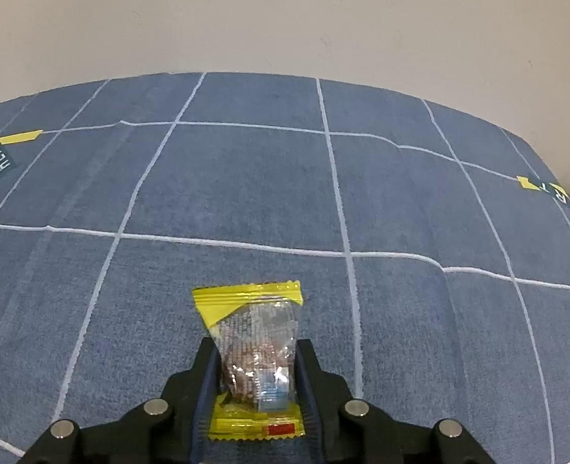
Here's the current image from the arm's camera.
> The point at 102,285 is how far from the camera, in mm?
The point at 102,285 is at a depth of 136 mm.
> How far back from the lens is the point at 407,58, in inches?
The estimated depth of the point at 407,58 from the camera is 11.8 in.
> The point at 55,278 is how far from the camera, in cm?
The point at 55,278 lies at roughly 13.5 cm from the camera.
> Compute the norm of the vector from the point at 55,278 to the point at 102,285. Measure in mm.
The direct distance between the point at 55,278 and the point at 102,285 works out to 32 mm.
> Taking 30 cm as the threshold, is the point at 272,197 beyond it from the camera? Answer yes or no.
no
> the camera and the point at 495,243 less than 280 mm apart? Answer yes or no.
yes
